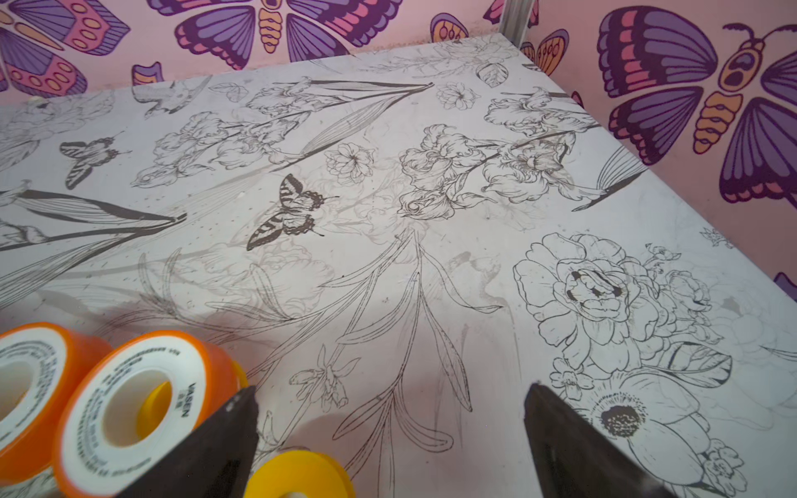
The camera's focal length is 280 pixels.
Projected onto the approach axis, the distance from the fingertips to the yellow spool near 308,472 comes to 14 mm.
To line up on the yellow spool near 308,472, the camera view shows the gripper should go down.
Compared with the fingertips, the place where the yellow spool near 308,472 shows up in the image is lower.
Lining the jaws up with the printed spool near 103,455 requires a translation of 129 mm left and 47 mm down.
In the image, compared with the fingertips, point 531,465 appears lower.
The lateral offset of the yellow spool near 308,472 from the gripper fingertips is 42 mm left.
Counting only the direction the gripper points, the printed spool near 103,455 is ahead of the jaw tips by 9 mm.
